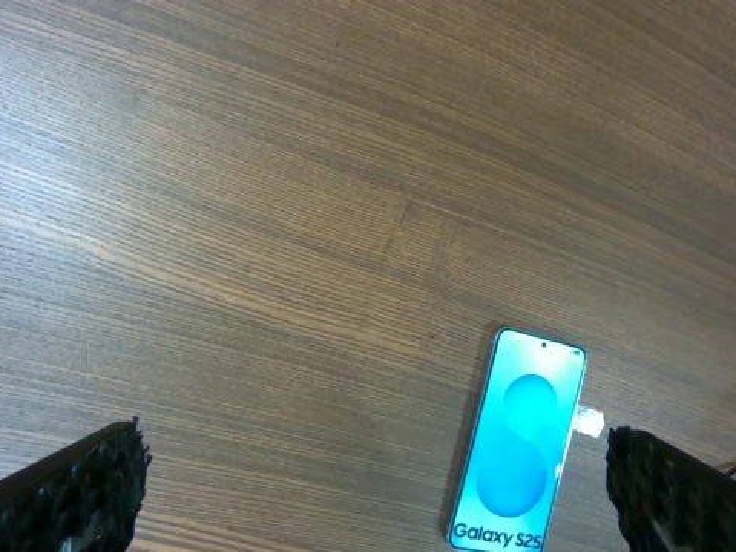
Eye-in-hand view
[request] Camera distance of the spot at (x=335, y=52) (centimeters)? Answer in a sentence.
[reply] The spot at (x=335, y=52) is at a depth of 31.2cm.
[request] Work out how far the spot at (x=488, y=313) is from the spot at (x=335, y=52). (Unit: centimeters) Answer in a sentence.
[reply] The spot at (x=335, y=52) lies at a distance from the spot at (x=488, y=313) of about 19.4cm.
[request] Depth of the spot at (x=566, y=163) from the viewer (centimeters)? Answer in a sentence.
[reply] The z-distance from the camera to the spot at (x=566, y=163) is 34.8cm.
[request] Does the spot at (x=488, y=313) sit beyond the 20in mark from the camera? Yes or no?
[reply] no
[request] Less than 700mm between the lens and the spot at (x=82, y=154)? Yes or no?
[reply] yes
